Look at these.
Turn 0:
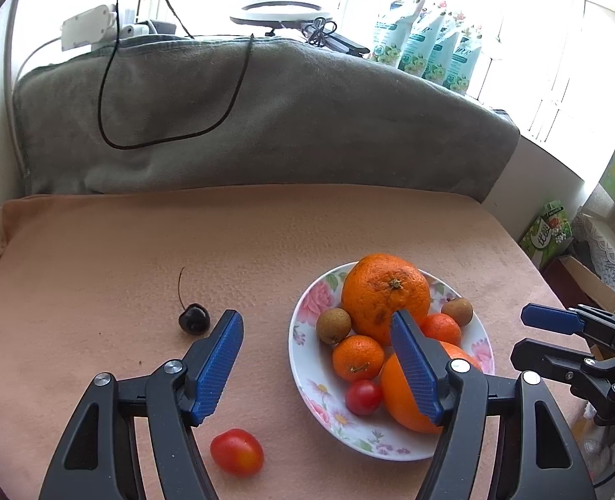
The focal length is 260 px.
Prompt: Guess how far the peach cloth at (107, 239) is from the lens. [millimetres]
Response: 235

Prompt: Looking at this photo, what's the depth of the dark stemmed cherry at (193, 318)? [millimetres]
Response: 184

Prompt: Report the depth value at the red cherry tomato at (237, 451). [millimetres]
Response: 116

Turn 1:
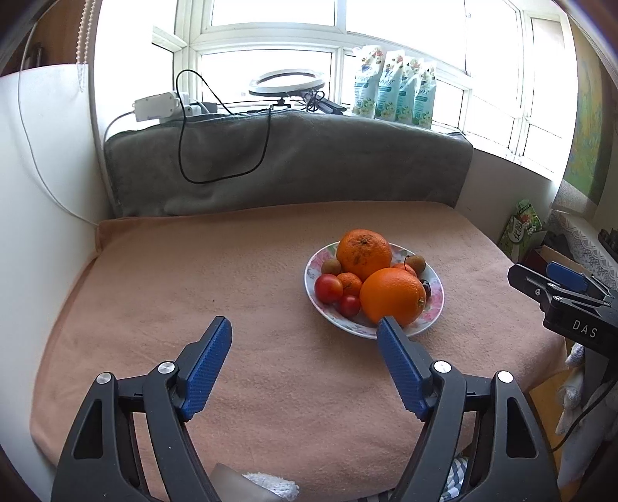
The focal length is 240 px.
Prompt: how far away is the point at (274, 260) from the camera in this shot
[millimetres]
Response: 353

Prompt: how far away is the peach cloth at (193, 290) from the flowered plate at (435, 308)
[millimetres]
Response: 310

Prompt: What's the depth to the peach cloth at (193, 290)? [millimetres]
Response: 297

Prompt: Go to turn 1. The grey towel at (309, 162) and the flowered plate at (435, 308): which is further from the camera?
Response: grey towel

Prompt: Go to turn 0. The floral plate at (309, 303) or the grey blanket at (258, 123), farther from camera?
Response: grey blanket

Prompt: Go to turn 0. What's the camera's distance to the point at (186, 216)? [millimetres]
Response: 282

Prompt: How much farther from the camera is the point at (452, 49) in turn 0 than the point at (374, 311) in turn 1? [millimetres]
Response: 138

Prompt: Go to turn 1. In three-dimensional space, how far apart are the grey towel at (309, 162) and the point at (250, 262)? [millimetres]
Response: 206

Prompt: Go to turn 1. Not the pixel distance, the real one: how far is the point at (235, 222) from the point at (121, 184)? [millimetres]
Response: 264

